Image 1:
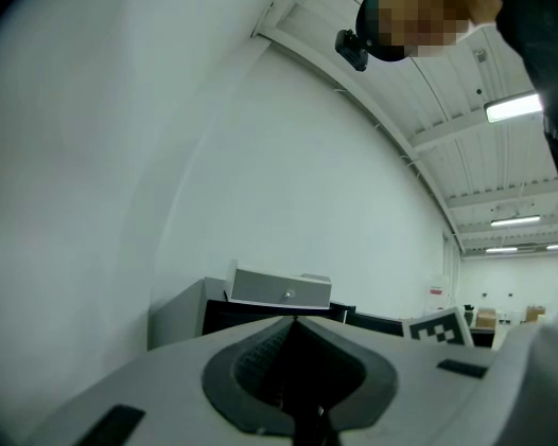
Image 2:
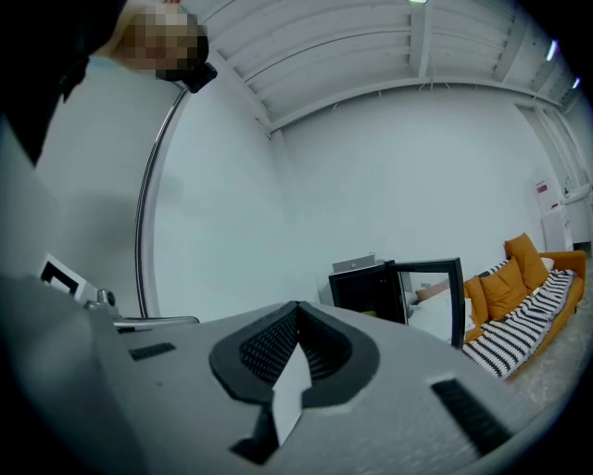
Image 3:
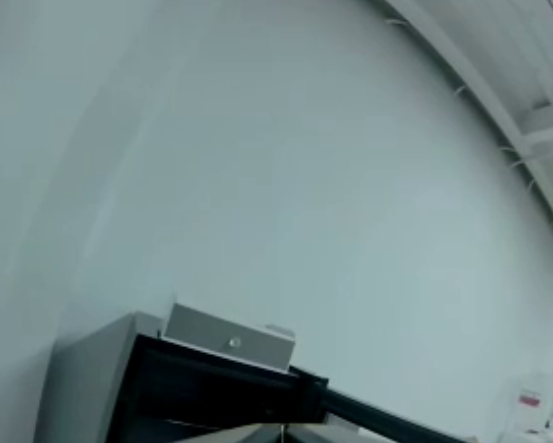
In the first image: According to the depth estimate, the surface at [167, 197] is 0.516 m from the camera.
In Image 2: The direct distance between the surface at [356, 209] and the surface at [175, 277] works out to 1.209 m.
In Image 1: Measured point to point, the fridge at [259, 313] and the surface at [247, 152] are 0.681 m apart.
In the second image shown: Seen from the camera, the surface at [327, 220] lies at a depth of 1.189 m.
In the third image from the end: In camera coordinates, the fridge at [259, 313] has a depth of 0.303 m.
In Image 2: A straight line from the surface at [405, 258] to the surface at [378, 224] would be 0.345 m long.
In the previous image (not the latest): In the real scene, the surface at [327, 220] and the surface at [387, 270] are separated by 0.648 m, point to point.
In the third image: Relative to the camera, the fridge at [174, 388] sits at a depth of 0.461 m.
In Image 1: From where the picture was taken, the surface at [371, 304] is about 0.972 m away.
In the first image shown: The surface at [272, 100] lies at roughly 0.851 m from the camera.
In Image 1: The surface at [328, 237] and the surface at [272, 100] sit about 0.892 m from each other.
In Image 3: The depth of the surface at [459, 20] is 1.396 m.
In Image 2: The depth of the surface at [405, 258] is 0.925 m.
